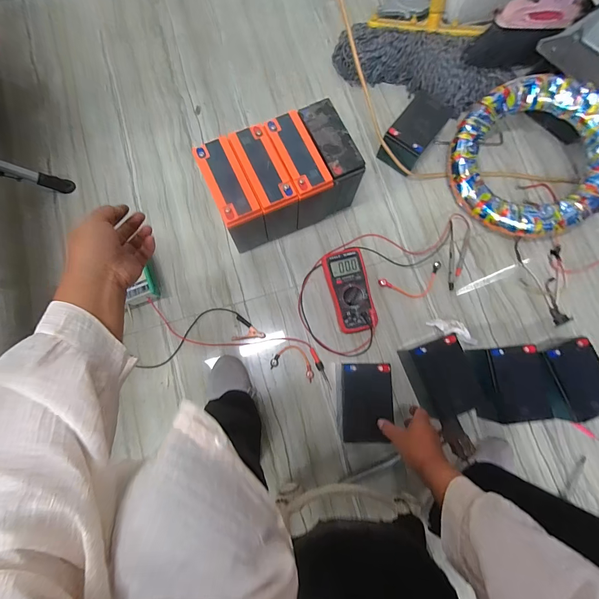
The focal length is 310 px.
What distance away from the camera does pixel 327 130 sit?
66.8cm

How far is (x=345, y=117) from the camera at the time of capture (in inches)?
34.95

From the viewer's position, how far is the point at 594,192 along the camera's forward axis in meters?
0.736

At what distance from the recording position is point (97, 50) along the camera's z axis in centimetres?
95.2

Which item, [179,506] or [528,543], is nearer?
[179,506]

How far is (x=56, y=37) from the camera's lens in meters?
0.972

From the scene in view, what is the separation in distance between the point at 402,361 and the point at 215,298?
48.4 cm

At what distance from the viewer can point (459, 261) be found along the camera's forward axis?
80.2cm

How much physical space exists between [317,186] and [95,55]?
884 mm

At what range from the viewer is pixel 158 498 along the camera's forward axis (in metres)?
0.240

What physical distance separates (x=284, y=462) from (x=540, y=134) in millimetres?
1129

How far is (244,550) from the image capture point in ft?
0.797

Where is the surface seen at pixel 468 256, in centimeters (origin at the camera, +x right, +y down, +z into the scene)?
(43.6, -11.0, 80.5)

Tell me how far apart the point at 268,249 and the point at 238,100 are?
461 mm

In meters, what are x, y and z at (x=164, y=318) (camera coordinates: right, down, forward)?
(-0.334, 0.048, 0.768)

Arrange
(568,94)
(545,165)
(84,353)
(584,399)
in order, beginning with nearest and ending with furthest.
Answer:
(84,353) < (584,399) < (568,94) < (545,165)

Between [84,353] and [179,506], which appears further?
[84,353]

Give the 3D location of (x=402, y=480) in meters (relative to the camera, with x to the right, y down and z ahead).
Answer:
(0.229, 0.404, 0.693)

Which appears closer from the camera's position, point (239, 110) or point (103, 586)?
point (103, 586)

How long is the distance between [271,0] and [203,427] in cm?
125.4

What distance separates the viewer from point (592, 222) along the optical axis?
0.820 meters

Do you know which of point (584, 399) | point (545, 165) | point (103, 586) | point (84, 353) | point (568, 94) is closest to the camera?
point (103, 586)

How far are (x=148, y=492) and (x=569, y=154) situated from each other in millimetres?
1225
